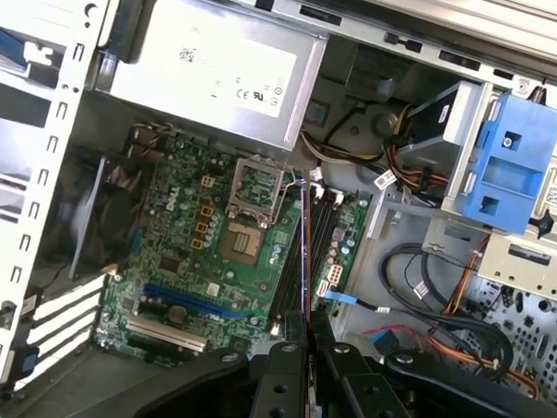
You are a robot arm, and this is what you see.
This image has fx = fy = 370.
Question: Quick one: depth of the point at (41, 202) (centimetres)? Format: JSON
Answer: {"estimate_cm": 23.3}

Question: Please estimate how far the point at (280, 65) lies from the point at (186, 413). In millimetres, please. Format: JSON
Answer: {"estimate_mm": 208}

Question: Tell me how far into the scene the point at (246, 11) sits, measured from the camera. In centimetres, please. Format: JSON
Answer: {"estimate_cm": 23.4}

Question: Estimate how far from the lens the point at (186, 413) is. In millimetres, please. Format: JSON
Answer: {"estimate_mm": 90}

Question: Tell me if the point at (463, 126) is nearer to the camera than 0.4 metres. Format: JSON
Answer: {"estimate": true}

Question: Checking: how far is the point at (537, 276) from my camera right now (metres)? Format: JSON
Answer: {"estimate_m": 0.239}

